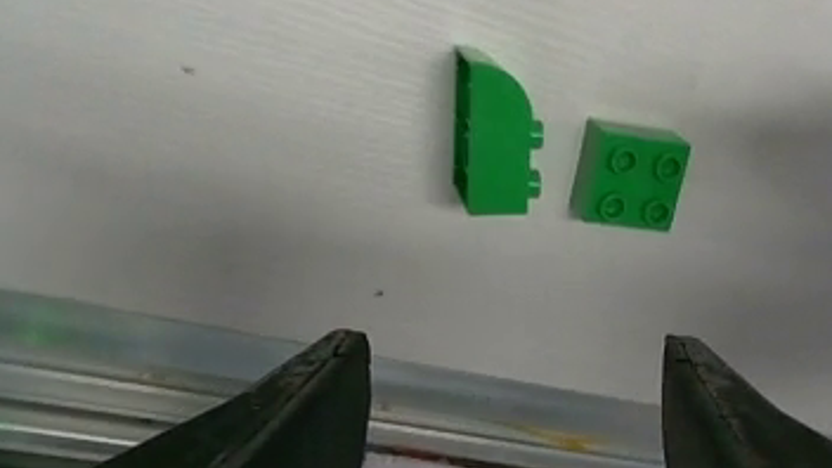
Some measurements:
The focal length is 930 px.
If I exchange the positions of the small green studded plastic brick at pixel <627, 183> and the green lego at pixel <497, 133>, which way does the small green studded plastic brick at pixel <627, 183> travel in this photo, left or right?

Left

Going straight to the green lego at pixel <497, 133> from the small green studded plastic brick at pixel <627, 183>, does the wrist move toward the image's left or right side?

Left

